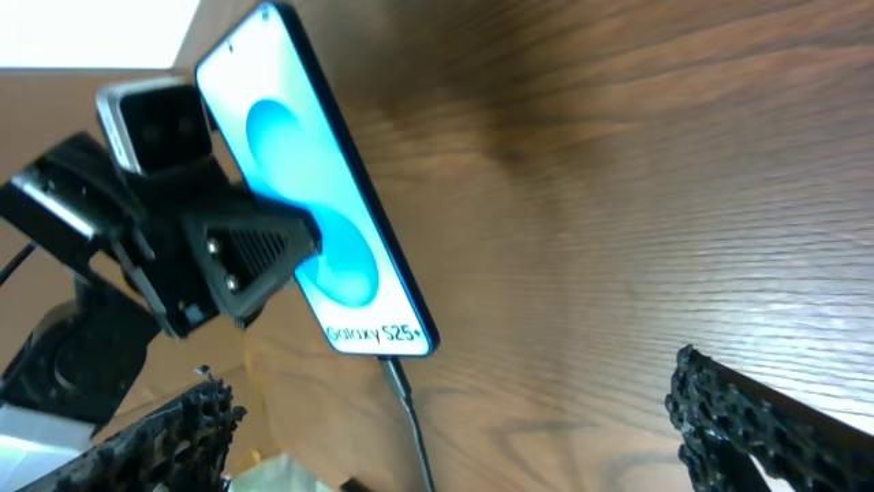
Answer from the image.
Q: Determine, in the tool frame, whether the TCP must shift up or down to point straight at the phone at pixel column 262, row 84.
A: up
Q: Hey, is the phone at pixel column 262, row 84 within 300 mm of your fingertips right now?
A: yes
